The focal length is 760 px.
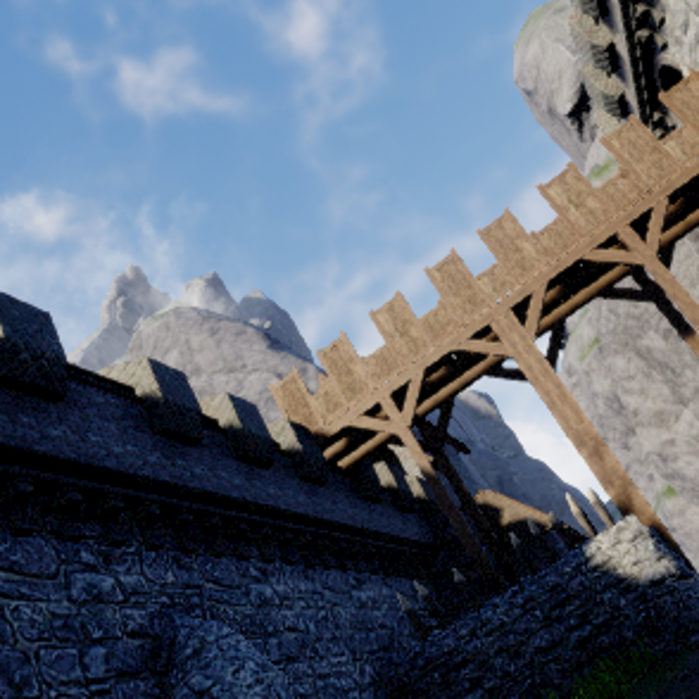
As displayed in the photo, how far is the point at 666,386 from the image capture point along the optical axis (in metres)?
54.7

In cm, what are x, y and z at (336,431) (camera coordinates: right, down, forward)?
(-33, 250, 2236)

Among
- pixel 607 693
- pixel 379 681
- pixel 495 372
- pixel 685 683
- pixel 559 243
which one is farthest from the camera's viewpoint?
pixel 495 372

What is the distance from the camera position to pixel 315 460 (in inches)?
852

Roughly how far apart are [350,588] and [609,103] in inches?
729

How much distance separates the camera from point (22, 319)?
13.5 meters

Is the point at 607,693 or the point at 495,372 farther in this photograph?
the point at 495,372

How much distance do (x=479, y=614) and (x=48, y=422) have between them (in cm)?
1128

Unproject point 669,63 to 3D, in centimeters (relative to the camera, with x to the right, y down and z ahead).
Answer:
(915, -805, 2194)

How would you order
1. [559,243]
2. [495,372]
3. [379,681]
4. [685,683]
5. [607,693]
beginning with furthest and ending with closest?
[495,372] > [559,243] > [379,681] > [607,693] > [685,683]

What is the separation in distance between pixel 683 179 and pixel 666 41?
4.19 meters

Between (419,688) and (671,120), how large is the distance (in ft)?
62.8

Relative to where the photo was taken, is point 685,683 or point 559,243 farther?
point 559,243

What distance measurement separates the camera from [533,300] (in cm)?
2093

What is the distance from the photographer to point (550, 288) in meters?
22.1

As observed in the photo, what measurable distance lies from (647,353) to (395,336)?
3866 cm

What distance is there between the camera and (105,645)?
11.5 meters

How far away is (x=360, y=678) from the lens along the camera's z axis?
57.9ft

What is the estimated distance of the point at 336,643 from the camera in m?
17.8

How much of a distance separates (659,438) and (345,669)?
152 ft

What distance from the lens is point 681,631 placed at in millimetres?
15961

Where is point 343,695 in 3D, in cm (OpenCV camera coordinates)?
(-10, 778, 1651)
